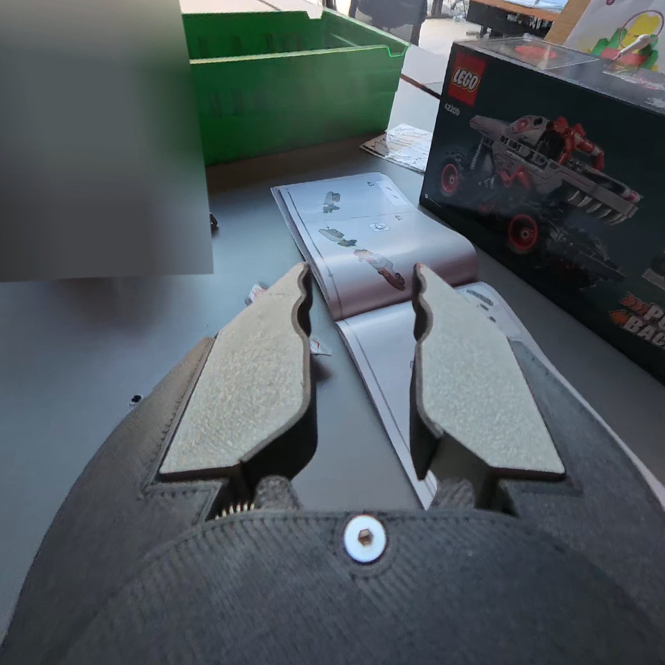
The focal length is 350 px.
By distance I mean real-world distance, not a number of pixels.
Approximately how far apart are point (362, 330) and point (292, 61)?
0.29 meters

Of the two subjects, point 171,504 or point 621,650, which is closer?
point 621,650

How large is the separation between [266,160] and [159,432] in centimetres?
39.8

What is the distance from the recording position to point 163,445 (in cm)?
7.2

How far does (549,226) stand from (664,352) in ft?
0.36

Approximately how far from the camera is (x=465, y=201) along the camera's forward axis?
0.29m

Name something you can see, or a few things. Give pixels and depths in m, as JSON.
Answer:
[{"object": "booklet", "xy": [380, 239], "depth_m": 0.278}, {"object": "green bin", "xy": [289, 87], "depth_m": 0.346}, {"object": "dark lego box", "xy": [577, 176], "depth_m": 0.204}]

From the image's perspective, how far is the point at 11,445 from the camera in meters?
0.21

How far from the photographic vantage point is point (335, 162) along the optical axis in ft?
1.30

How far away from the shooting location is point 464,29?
4229 mm

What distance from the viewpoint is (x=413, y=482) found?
188 mm

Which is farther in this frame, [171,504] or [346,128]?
[346,128]

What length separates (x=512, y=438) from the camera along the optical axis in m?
0.07

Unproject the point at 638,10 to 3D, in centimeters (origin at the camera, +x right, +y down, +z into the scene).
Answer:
(26.0, -27.4, 24.5)

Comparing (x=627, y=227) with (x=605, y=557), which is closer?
(x=605, y=557)

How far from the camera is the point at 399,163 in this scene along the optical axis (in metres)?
0.40

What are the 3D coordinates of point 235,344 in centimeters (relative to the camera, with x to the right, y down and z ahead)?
(-2.5, 0.2, 9.5)

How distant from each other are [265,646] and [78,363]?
243 mm
